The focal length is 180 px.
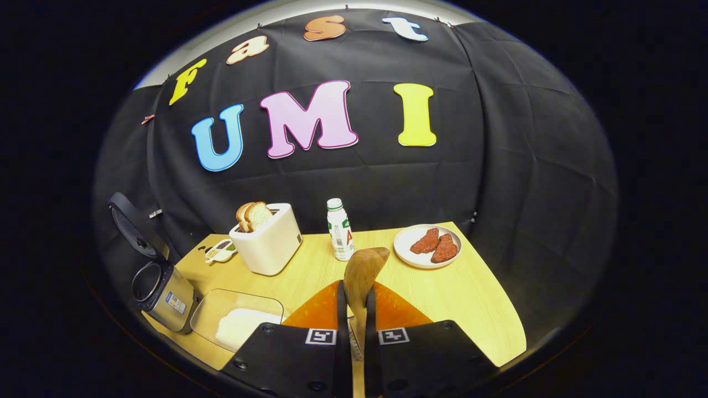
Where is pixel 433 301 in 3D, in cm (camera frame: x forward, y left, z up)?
(29.6, -16.9, -23.8)

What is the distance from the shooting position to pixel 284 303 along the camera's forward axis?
34.3 cm

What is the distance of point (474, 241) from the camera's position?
74.1 centimetres

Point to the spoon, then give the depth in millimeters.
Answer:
(362, 271), 105 millimeters

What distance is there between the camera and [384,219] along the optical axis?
2.459 ft

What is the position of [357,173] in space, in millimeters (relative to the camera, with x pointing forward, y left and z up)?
(669, -7, 129)

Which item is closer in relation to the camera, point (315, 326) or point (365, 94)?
point (315, 326)

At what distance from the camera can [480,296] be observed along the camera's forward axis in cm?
26.2

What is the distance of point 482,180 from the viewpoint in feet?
2.270

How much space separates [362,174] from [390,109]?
31.9 cm

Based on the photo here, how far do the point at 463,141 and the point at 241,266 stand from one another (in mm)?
1035

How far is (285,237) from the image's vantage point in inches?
19.83

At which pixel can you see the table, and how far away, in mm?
(470, 309), 239 mm

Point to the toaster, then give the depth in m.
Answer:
(268,243), 0.422 m

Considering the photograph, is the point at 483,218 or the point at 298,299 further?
the point at 483,218

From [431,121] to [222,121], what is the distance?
0.884 metres

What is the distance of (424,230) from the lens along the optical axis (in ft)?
1.862

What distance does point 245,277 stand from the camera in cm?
42.5

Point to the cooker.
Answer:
(160, 290)

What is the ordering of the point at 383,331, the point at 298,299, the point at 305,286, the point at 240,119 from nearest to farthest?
the point at 383,331 → the point at 298,299 → the point at 305,286 → the point at 240,119

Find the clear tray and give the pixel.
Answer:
[240,320]

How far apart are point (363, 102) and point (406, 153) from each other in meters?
0.281
